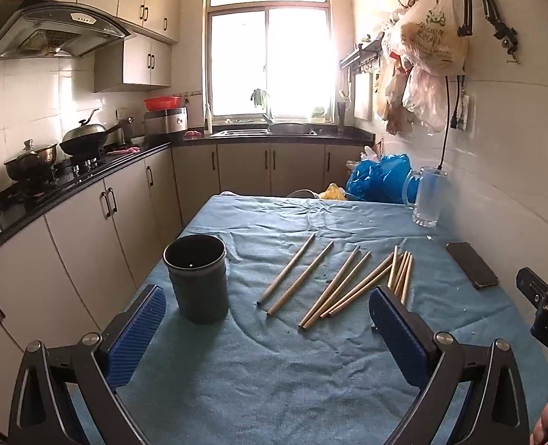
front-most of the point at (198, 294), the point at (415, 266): point at (198, 294)
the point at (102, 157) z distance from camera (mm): 1104
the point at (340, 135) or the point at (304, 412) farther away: point at (340, 135)
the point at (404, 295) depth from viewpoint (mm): 342
